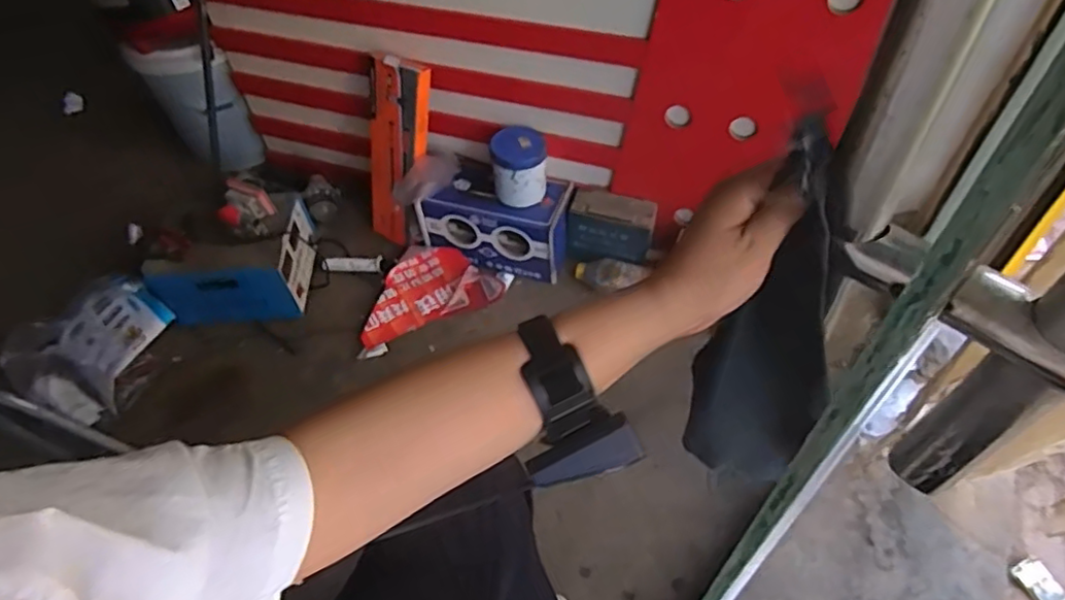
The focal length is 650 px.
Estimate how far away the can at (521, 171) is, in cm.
139.8
